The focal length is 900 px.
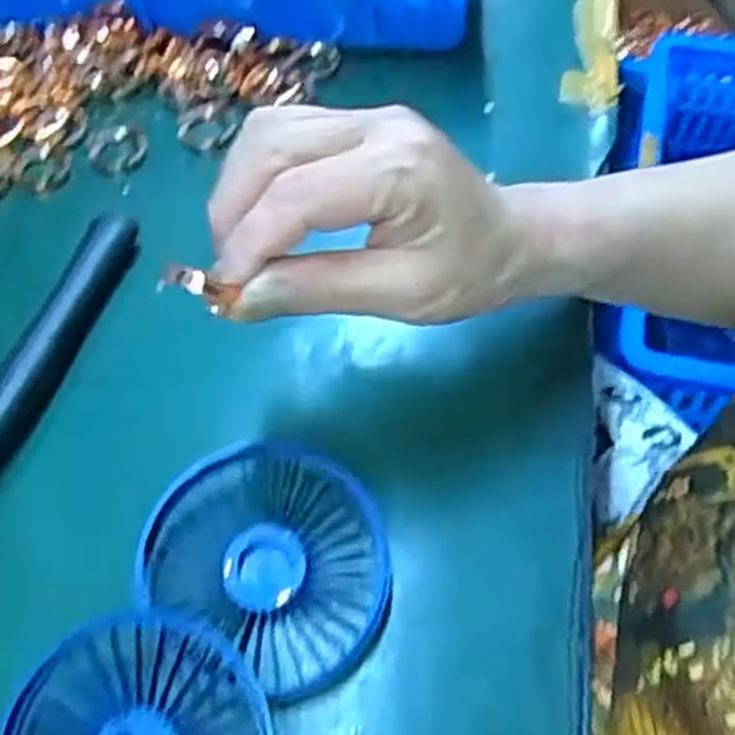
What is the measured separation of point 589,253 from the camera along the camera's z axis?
0.332 meters

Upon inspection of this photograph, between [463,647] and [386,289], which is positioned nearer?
[386,289]

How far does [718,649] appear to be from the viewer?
0.239 m

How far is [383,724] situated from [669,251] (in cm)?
20.1

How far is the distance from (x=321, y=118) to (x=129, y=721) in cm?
20.4

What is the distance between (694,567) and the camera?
25.7cm

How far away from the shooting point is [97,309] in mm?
393

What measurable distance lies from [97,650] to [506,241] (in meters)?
0.194

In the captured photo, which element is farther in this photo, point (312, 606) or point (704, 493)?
point (312, 606)

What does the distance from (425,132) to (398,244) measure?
36 mm

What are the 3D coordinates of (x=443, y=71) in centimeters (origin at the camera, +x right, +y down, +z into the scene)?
(4.2, -16.2, 48.4)

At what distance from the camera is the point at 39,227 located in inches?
16.72

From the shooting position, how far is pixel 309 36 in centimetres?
48.2

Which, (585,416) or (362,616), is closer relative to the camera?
(362,616)

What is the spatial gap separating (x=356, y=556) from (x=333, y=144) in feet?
0.508

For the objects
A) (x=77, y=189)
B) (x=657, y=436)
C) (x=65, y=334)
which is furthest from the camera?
(x=657, y=436)

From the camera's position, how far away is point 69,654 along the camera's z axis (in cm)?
30.4

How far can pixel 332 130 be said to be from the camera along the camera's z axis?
0.281m

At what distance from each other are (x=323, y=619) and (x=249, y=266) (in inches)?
5.30

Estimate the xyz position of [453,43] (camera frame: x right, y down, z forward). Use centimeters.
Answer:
(4.8, -18.0, 49.1)

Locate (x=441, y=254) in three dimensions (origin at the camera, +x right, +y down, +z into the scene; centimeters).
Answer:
(2.4, -3.6, 28.7)

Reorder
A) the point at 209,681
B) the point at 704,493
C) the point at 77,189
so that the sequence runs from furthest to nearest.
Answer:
the point at 77,189 > the point at 209,681 > the point at 704,493

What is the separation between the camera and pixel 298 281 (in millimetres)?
278
